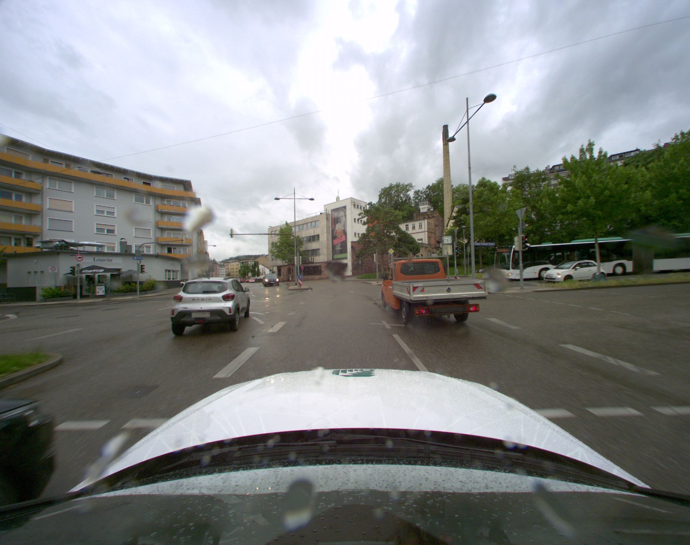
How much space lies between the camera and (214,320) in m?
6.34

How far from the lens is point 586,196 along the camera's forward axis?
15.2 metres

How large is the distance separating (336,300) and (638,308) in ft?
37.4

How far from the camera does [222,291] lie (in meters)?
6.52

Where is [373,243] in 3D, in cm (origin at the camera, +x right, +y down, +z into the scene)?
(392, -453, 4320)

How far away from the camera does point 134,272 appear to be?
89.4 ft

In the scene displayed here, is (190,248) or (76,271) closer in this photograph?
(76,271)

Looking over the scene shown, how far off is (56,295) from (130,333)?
26433 mm

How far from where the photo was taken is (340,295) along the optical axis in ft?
54.2

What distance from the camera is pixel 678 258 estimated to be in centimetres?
2029

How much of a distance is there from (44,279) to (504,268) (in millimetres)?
43579

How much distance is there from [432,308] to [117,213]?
52.6 m

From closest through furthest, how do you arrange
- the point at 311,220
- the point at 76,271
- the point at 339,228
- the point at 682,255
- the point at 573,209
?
1. the point at 573,209
2. the point at 682,255
3. the point at 76,271
4. the point at 339,228
5. the point at 311,220

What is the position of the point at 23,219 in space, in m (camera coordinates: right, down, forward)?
(-42.16, -6.55, 33.34)

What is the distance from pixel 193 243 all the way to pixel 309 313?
46.9m

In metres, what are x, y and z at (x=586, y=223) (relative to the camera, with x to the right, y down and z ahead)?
(14.10, -2.77, 15.37)

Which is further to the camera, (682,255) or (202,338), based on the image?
(682,255)

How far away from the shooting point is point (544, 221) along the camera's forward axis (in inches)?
1263

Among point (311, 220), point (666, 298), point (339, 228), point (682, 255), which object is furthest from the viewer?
point (311, 220)

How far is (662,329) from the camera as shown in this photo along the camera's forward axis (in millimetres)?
6038

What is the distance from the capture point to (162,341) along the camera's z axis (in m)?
6.09

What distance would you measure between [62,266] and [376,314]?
3315 cm

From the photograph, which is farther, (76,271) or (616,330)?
(76,271)
